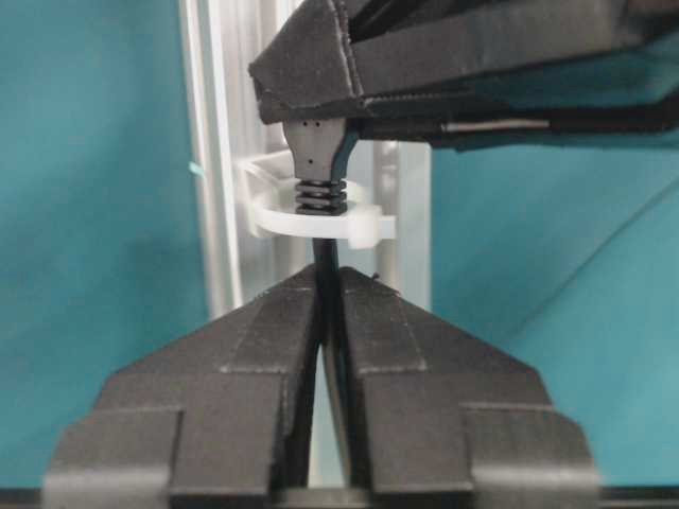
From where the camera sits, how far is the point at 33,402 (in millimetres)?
188

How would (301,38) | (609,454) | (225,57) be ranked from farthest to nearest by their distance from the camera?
(609,454) > (225,57) > (301,38)

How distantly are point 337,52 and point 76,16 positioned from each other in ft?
0.293

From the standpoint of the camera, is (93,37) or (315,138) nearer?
(315,138)

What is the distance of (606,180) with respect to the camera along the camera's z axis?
0.262 m

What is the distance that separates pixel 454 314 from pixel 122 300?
0.117m

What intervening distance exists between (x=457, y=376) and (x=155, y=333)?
13.2 cm

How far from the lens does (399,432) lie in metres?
0.074

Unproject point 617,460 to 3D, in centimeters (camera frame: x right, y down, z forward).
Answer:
(12.9, 9.0, 31.5)

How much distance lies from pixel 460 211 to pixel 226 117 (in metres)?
0.104

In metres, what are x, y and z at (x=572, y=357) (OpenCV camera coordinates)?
(0.097, 0.038, 0.283)

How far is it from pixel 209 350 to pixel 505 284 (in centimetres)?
18.0

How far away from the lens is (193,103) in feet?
0.587

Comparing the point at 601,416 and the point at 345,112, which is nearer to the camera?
the point at 345,112

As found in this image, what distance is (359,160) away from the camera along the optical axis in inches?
7.07

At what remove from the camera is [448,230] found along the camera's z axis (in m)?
0.237

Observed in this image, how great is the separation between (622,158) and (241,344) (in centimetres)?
21.1

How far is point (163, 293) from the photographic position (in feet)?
0.643

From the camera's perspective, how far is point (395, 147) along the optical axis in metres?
0.183

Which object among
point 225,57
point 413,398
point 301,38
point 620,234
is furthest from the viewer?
point 620,234

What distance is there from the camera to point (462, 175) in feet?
0.762

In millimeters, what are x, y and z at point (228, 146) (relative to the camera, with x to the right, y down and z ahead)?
(-25, -28, 162)

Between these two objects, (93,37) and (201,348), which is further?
(93,37)
